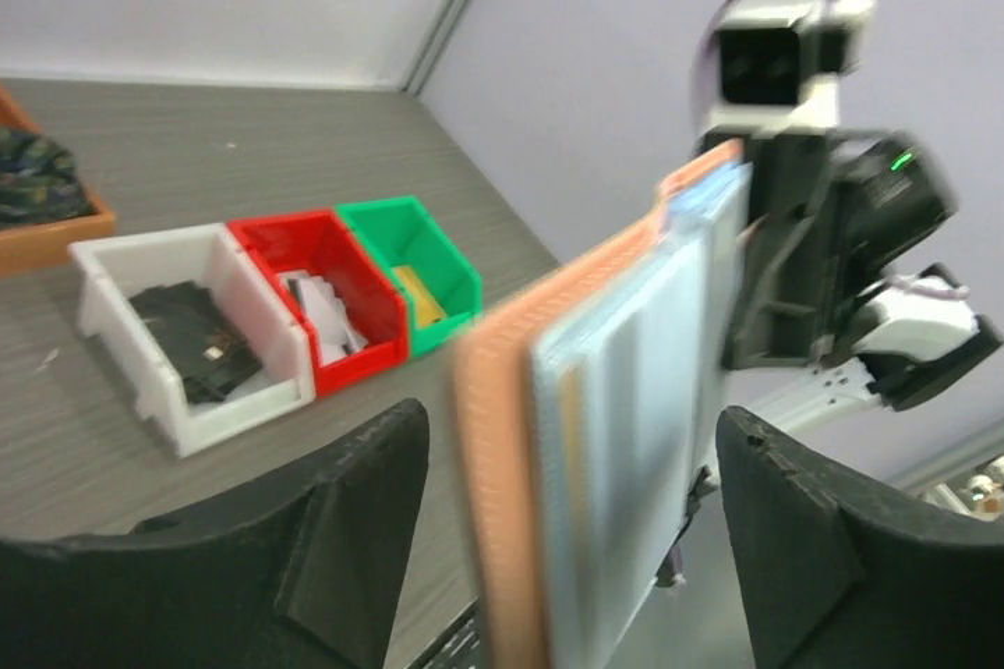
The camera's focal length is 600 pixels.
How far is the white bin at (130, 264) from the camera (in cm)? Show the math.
Real span: about 18.8 cm
Edges: (126, 235), (257, 424)
Apparent span = sqrt((257 - 126)^2 + (424 - 235)^2) = 230 px
Depth = focal length * real span / apparent span = 600 * 18.8 / 230 = 49.0 cm
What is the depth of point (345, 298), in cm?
67.0
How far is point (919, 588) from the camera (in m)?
0.060
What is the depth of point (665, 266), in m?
0.123
